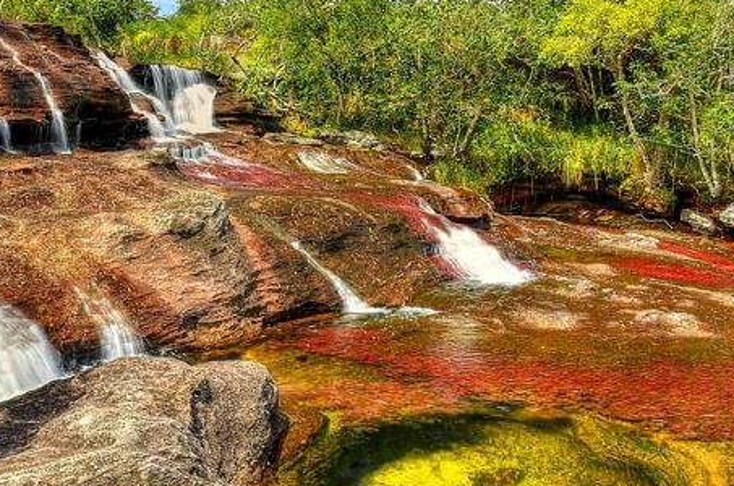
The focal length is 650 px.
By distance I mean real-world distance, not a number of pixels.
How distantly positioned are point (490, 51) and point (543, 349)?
19.3 m

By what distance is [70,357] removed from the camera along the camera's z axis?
9.47 metres

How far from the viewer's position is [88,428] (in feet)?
19.9

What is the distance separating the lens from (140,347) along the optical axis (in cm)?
1044

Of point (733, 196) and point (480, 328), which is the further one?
point (733, 196)

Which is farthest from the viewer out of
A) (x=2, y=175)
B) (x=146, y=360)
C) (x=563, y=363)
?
(x=2, y=175)

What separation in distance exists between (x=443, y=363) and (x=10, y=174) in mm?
9474

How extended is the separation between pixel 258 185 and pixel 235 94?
48.2 feet

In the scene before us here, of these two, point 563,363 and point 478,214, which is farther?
point 478,214

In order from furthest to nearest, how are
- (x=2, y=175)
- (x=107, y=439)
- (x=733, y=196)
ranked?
(x=733, y=196), (x=2, y=175), (x=107, y=439)

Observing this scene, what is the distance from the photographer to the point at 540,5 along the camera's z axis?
31.2m

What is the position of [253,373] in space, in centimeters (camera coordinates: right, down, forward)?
(-133, 153, 765)

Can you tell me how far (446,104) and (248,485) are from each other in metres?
23.9

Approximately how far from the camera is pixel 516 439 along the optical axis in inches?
309

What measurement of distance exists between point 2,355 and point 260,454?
13.8ft

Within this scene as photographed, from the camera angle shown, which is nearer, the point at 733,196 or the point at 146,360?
the point at 146,360

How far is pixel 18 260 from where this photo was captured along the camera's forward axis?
10.3 meters

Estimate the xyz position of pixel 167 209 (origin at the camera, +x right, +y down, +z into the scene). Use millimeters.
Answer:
(-3642, -611, 11804)

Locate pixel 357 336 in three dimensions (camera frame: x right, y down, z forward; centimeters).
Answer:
(-17, 164, 1149)

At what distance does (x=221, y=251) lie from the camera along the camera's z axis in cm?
1196

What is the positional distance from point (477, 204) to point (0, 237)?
41.1 ft

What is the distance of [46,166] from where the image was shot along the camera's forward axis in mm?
13863

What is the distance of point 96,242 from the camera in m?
11.1
